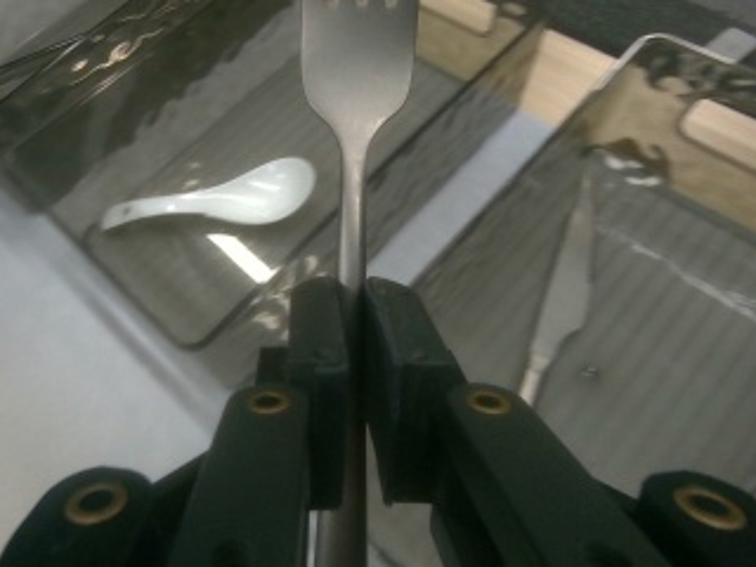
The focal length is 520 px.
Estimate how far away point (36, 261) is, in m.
0.319
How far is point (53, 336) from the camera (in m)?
0.295
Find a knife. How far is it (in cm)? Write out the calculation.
Position in the image: (568, 294)
Endpoints: (548, 284), (589, 296)
Size in pixels = √((589 − 548)² + (296 − 284)²) = 43 px
Actual size ≈ 2.1 cm
Distance = focal length × actual size / size in pixels = 520 × 2.1 / 43 = 25.4 cm
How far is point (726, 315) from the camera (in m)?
0.255
